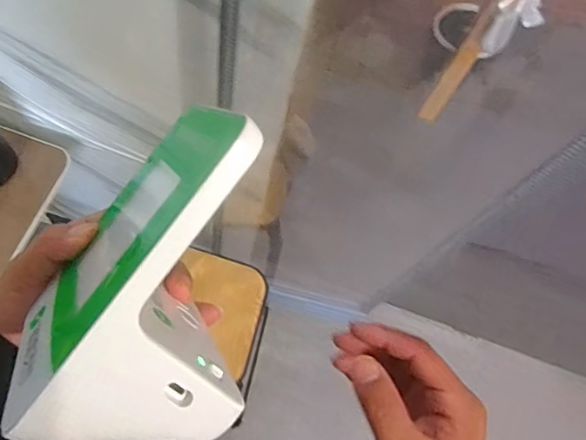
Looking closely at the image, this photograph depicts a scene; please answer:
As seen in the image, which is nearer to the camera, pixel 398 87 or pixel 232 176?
pixel 232 176

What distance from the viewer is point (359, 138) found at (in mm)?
2388

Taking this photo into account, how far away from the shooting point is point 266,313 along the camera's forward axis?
1.66 meters

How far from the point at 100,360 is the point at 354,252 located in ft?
7.37

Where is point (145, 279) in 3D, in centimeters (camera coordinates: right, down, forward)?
(-5.6, 2.2, 18.7)

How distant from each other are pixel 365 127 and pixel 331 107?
7.19 inches

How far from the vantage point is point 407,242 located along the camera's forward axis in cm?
229.2

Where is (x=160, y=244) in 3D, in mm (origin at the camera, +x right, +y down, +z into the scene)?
(-50, 9, 186)

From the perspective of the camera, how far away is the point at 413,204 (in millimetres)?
2307

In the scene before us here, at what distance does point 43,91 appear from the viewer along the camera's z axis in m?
0.90

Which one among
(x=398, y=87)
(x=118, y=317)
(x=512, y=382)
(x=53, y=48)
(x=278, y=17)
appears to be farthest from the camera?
(x=398, y=87)

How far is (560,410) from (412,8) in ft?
5.06

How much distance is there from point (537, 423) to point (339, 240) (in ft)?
3.09

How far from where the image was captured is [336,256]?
95.51 inches

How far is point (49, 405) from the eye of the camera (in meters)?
0.18

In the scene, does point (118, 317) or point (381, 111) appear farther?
point (381, 111)

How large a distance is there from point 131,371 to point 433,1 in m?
2.22

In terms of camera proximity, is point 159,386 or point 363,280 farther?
point 363,280

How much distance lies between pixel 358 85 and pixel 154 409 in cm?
229.9

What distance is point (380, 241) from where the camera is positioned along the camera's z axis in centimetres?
235.2

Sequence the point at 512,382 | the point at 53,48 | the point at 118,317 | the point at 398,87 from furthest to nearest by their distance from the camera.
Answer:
the point at 398,87 → the point at 512,382 → the point at 53,48 → the point at 118,317

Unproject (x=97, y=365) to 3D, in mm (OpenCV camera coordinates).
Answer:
(-74, 55, 188)

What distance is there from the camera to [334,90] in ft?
7.95
